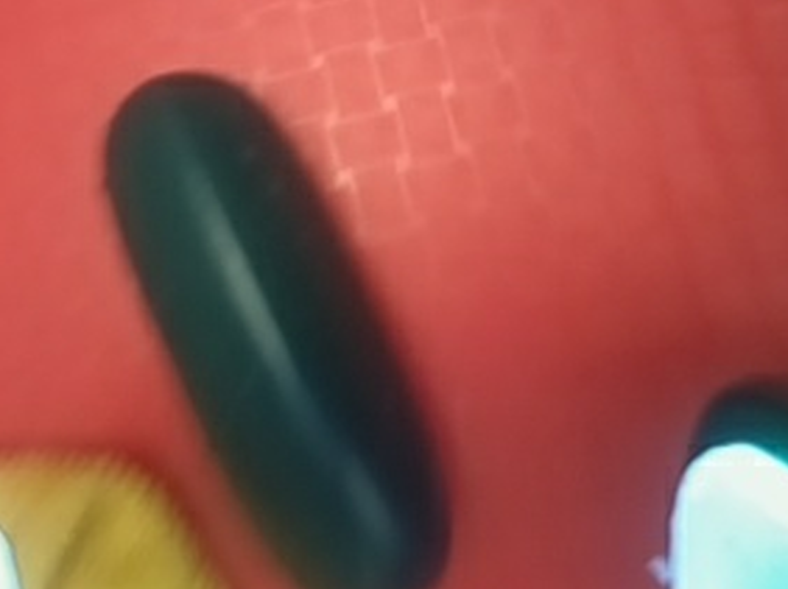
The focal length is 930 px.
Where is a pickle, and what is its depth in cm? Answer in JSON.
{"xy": [280, 339], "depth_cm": 10.9}
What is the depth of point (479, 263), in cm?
12.1
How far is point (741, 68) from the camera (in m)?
0.119
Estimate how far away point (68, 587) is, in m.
0.113
